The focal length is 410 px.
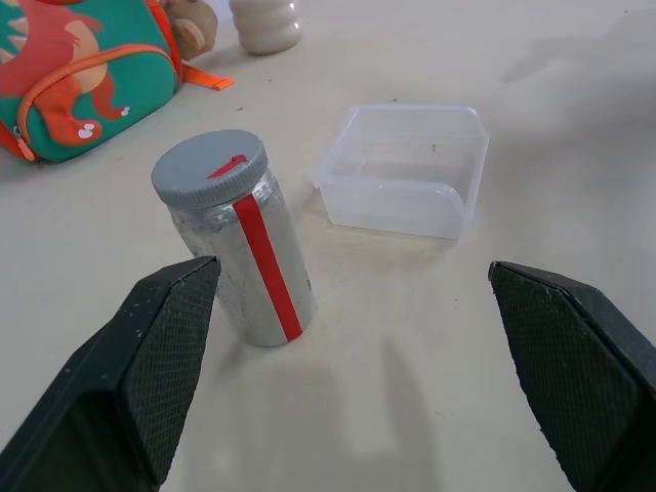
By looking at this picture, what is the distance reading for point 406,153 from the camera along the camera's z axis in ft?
1.080

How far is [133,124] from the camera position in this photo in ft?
1.674

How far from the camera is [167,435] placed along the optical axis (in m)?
0.068

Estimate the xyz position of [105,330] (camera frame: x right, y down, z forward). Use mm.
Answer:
(-36, 13, 65)

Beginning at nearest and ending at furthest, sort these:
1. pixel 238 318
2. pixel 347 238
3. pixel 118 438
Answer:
1. pixel 118 438
2. pixel 238 318
3. pixel 347 238

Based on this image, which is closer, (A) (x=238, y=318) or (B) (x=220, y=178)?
(B) (x=220, y=178)

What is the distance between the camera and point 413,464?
0.163 metres

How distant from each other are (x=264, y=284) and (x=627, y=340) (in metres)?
0.150

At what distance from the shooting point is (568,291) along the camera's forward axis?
7.3 centimetres

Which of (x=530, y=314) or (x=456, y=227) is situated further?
(x=456, y=227)

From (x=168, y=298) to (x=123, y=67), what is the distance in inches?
19.85

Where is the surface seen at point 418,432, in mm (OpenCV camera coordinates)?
(39, 79, 172)

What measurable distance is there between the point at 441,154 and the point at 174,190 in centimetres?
22.4

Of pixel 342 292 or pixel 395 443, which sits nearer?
pixel 395 443

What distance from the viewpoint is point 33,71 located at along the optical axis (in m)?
0.421

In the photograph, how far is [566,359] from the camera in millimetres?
71

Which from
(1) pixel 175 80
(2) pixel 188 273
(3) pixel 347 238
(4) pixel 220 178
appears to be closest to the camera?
(2) pixel 188 273

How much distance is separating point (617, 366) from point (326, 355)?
16.0 centimetres

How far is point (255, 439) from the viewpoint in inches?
7.24

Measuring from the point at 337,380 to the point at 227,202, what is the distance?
10.2cm

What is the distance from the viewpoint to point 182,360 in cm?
7.5

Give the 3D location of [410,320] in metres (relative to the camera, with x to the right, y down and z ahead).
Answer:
(0.044, 0.039, 0.215)

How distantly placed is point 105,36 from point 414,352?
489 mm
